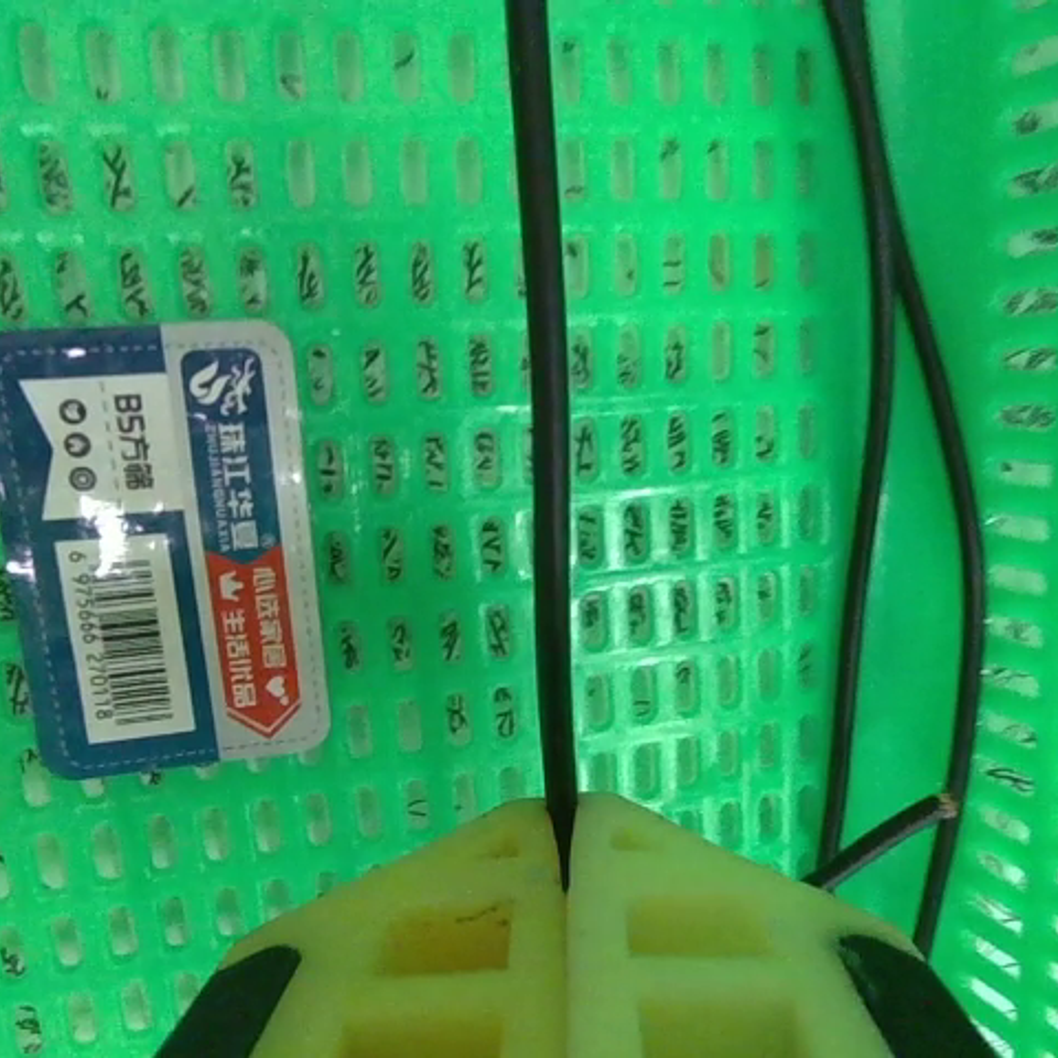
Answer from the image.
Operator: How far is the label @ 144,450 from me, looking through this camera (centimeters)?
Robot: The camera is 10.0 cm from the label @ 144,450.
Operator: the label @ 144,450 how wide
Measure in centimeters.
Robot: Somewhere near 3.5 cm.
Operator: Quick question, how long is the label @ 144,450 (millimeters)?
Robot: Somewhere around 53 mm.
